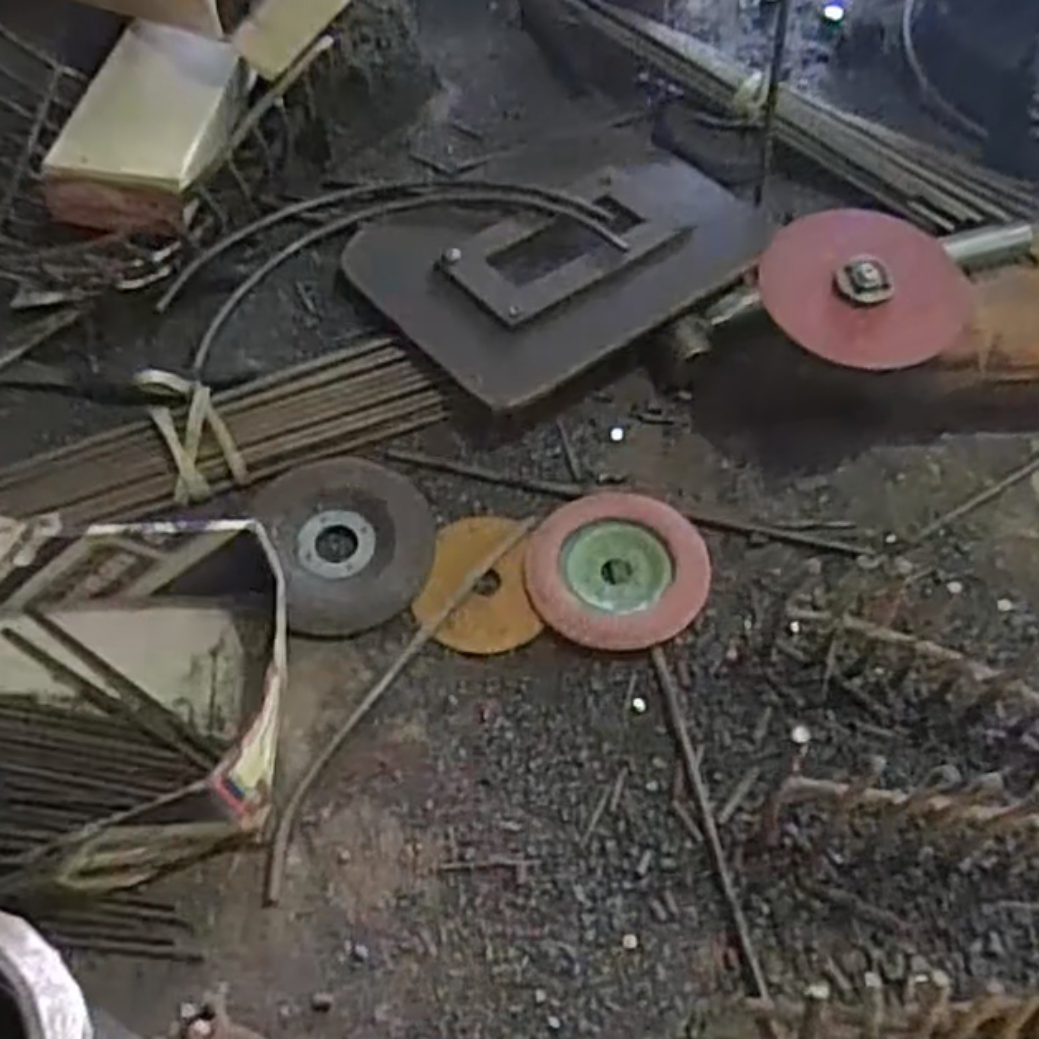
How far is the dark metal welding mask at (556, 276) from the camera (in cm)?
63.5
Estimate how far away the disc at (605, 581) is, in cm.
53.5
